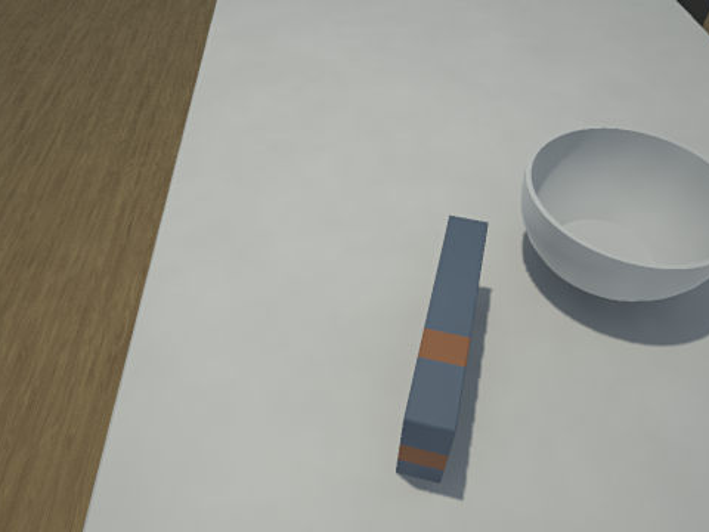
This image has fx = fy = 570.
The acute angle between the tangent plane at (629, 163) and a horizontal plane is 75°.
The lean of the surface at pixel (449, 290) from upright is 90°.
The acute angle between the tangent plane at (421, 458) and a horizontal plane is 90°.
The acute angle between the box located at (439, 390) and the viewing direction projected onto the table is 15°.
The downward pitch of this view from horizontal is 48°.
